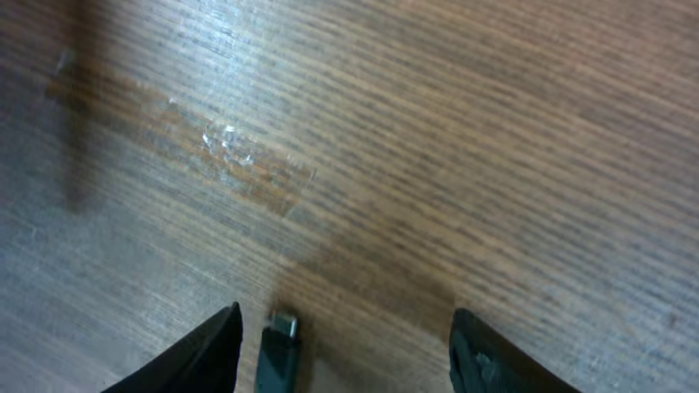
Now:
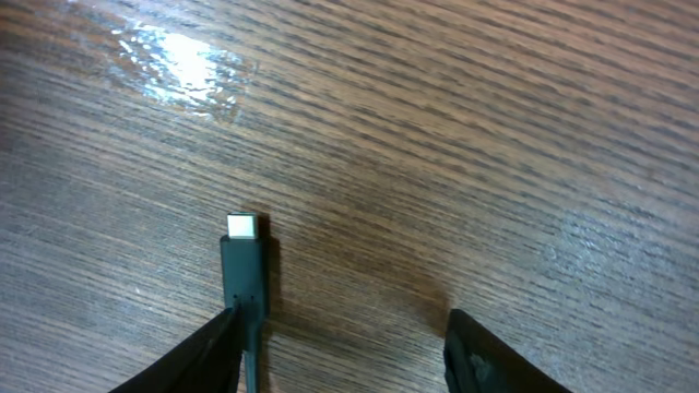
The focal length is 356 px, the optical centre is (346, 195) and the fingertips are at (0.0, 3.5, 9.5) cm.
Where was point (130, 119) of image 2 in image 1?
[198, 200]
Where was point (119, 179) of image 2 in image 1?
[178, 249]
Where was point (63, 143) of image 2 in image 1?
[138, 211]
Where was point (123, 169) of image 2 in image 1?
[183, 241]
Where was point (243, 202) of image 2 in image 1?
[281, 286]
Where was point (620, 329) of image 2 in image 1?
out of view
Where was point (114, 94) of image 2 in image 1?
[189, 178]
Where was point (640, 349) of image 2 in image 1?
out of view
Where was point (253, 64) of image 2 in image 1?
[311, 171]
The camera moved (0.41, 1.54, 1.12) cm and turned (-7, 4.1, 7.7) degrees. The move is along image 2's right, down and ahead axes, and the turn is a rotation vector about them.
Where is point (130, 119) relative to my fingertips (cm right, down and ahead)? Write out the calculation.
Same point in image 1: (198, 200)
Lens distortion: small
Without the rotation = (198, 200) rotated by (7, -4.1, -7.7) degrees = (166, 178)
Parallax in y = 178 - 119 = 59 px
Pixels from centre = 178 - 195 = -17 px
Depth = (focal length * move down - pixels from centre * move ahead) / parallax = (356 * 1.54 - (-17) * 1.12) / 59 = (548.24 - (-19.04)) / 59 = 567.28 / 59 = 9.6 cm
Right of the camera = (x - centre x) * depth / focal length = (130 - 346) * 9.6 / 356 = -5.8 cm
Down from the camera = (y - centre y) * depth / focal length = (119 - 195) * 9.6 / 356 = -2.0 cm
Offset = (right, down, depth) - fingertips = (-5.8, -2.0, 9.6) - (0.0, 3.5, 9.5) = (-5.8, -5.5, 0.1) cm
Would closing now pinch that exact spot? no
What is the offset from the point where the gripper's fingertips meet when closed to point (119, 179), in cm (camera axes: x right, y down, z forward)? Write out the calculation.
Same point in image 1: (178, 249)
Lens distortion: small
Without the rotation = (178, 249) rotated by (7, -4.1, -7.7) degrees = (155, 230)
Parallax in y = 230 - 179 = 51 px
Pixels from centre = 230 - 195 = 35 px
Depth = (focal length * move down - pixels from centre * move ahead) / parallax = (356 * 1.54 - 35 * 1.12) / 51 = (548.24 - 39.2) / 51 = 509.04 / 51 = 10.0 cm
Right of the camera = (x - centre x) * depth / focal length = (119 - 346) * 10.0 / 356 = -6.4 cm
Down from the camera = (y - centre y) * depth / focal length = (179 - 195) * 10.0 / 356 = -0.4 cm
Offset = (right, down, depth) - fingertips = (-6.4, -0.4, 10.0) - (0.0, 3.5, 9.5) = (-6.4, -3.9, 0.5) cm
Would closing now pinch that exact spot? no
